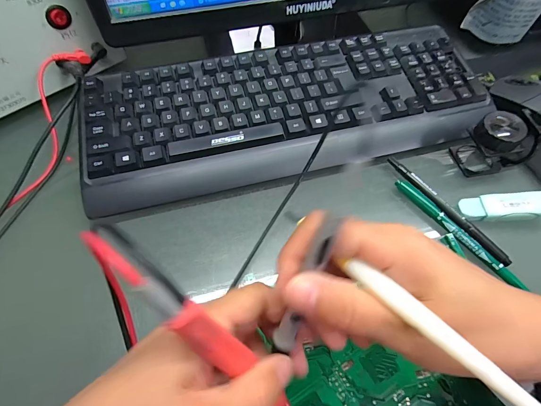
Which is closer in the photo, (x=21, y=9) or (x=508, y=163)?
(x=21, y=9)

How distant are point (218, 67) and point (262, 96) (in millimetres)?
62

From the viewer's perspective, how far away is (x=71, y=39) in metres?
0.326

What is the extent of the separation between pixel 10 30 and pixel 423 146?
1.402 feet

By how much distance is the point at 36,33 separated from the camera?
301 millimetres

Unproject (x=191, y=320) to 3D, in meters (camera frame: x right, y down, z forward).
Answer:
(-0.031, 0.046, 0.118)

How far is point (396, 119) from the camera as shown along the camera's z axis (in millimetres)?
324

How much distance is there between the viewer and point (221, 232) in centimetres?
28.0

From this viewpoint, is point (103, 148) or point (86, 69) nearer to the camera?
point (103, 148)

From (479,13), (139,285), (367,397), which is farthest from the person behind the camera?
(479,13)

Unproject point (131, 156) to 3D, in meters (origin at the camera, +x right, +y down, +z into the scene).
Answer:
(-0.130, -0.044, 0.281)

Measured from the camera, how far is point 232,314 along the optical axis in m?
0.149

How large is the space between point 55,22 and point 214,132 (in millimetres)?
198

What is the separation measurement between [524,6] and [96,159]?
0.518 meters

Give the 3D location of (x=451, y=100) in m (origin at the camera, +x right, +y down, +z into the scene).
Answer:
(0.198, -0.112, 0.330)

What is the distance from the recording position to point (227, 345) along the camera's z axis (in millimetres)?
132

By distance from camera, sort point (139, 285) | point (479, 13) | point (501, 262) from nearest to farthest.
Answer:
1. point (139, 285)
2. point (501, 262)
3. point (479, 13)

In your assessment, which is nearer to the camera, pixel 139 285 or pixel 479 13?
pixel 139 285

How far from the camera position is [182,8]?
30.7 cm

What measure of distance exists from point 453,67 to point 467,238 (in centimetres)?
21.0

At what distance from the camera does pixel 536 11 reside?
0.374m

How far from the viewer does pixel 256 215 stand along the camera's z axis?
0.946 ft

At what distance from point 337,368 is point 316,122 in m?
0.221
